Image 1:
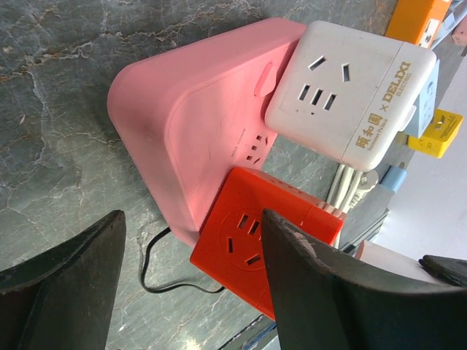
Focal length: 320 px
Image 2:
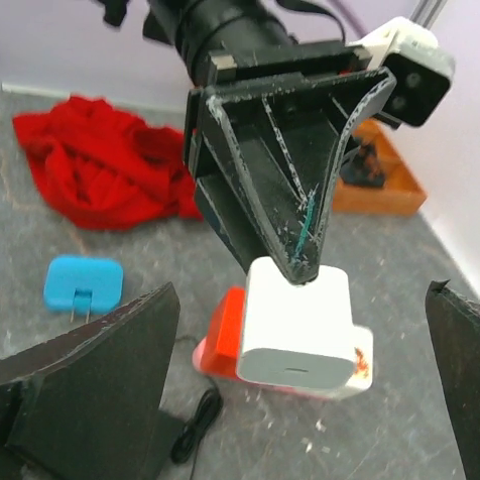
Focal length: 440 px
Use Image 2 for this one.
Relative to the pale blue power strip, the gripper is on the right.
